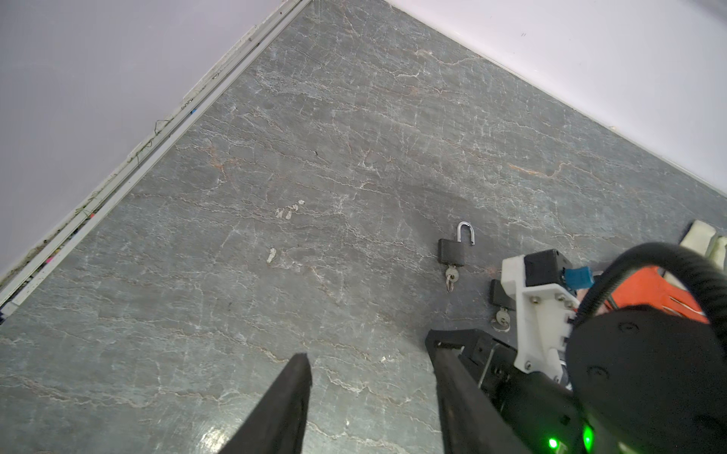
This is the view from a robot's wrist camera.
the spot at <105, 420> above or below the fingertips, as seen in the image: Below.
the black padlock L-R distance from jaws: Right: 0.106 meters.
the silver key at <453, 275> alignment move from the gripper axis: Right: 0.107 meters and down: 0.105 meters.
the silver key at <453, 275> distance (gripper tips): 0.243 meters.
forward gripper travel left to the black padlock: 0.210 meters.
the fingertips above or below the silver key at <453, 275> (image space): Below.
